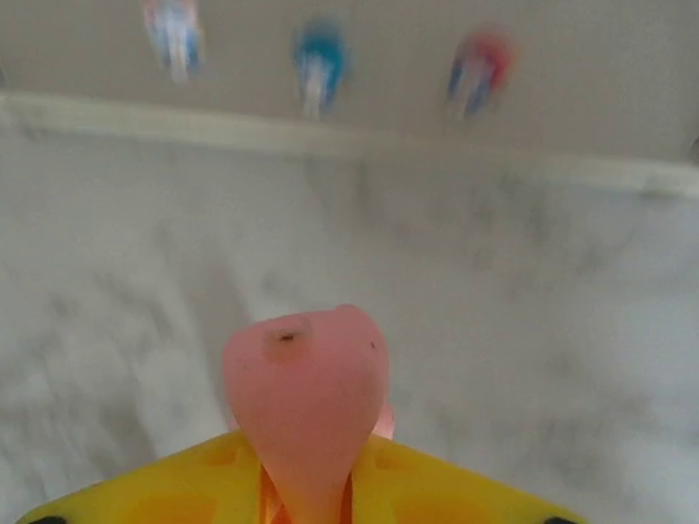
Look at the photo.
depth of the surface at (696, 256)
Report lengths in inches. Roughly 15.9 inches from the viewpoint.
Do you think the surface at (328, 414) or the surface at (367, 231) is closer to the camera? The nearer one is the surface at (328, 414).
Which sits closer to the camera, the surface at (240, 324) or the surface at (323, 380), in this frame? The surface at (323, 380) is closer to the camera.
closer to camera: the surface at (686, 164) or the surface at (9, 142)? The surface at (686, 164), it seems.
